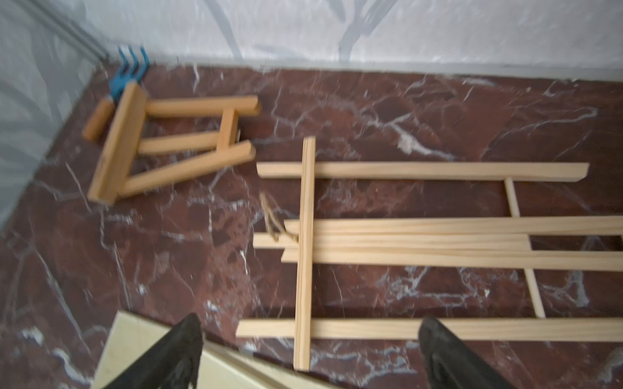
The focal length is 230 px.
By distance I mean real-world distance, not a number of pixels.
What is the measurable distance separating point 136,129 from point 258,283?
1.034 feet

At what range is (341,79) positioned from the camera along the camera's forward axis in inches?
13.22

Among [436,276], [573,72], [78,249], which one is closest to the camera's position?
[436,276]

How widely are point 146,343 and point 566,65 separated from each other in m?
0.590

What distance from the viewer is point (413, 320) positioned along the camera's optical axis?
218 millimetres

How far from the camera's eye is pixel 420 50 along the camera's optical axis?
0.316 meters

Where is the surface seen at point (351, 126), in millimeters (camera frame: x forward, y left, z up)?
(308, -54, 85)

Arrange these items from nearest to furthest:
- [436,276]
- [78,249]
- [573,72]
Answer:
[436,276]
[573,72]
[78,249]

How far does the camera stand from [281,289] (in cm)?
26.6

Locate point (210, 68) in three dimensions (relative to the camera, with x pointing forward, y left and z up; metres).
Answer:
(0.416, 0.186, 0.217)

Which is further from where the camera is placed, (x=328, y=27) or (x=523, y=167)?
(x=328, y=27)

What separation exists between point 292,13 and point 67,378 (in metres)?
0.553

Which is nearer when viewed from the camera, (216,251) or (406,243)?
(406,243)

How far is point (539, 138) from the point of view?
0.249 meters

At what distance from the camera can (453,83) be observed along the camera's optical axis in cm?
29.2

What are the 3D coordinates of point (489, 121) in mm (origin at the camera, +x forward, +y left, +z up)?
(266, -207, 79)

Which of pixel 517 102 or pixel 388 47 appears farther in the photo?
pixel 388 47

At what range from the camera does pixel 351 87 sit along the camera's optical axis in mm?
327

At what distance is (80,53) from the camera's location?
0.512 m

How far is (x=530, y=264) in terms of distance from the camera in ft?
0.688

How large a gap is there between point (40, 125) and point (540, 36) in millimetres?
875

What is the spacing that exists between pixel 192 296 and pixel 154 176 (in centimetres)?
16.9

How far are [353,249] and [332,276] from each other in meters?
0.039
